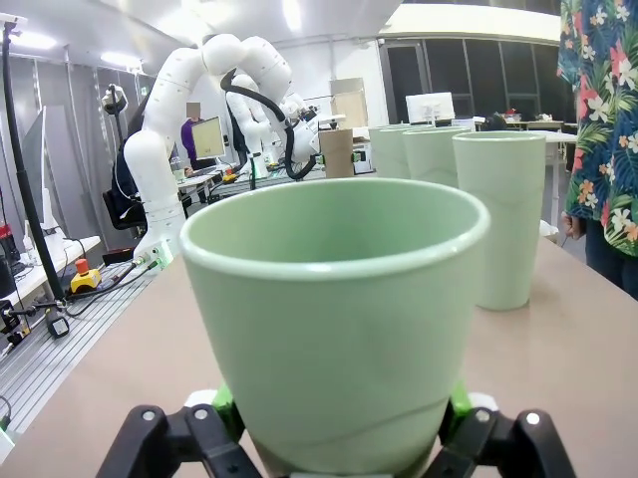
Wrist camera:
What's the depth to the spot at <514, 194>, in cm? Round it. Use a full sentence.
From the lens, the spot at <514, 194> is about 26 centimetres away.
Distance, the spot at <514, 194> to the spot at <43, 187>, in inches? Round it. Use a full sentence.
The actual distance between the spot at <514, 194> and the spot at <43, 187> is close to 43 inches.
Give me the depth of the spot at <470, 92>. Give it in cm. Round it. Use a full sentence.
The spot at <470, 92> lies at roughly 520 centimetres from the camera.
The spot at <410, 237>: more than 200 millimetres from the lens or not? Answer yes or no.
no
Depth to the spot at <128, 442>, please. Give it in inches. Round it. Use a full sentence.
From the viewpoint of this photo, the spot at <128, 442> is 3 inches away.
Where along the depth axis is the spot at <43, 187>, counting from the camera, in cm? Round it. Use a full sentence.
The camera sees the spot at <43, 187> at a depth of 79 centimetres.
